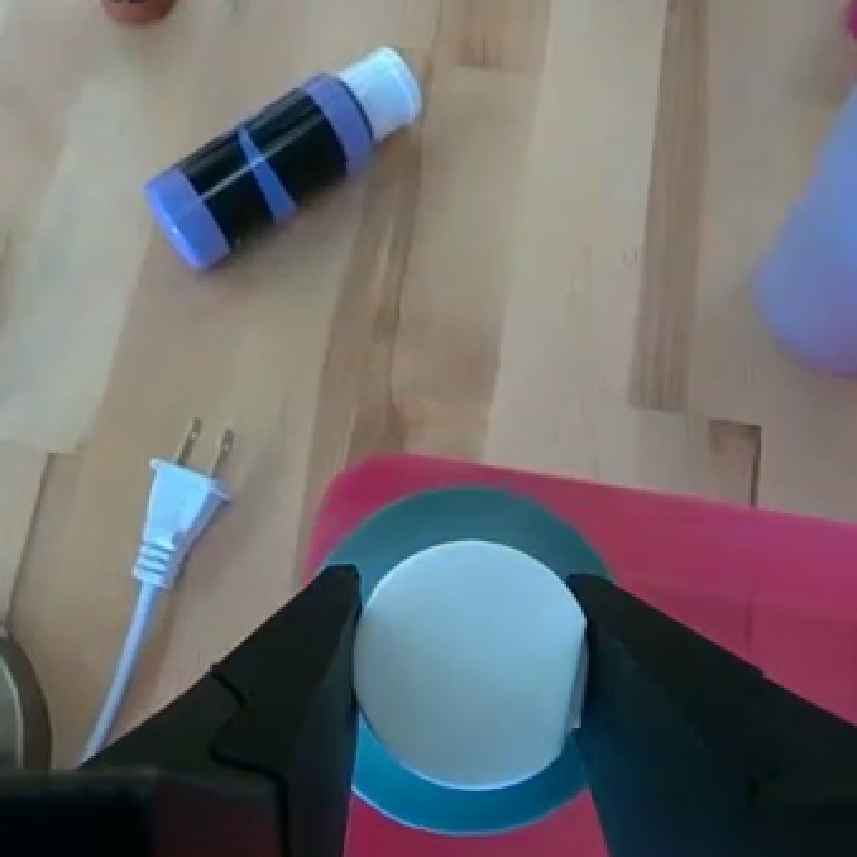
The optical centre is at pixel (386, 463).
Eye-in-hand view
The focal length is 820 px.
Report the vector from the camera to the white-capped blue bottle as three numbers in millimeters, with axes x forward, y right, z down.
Answer: (269, -48, -91)
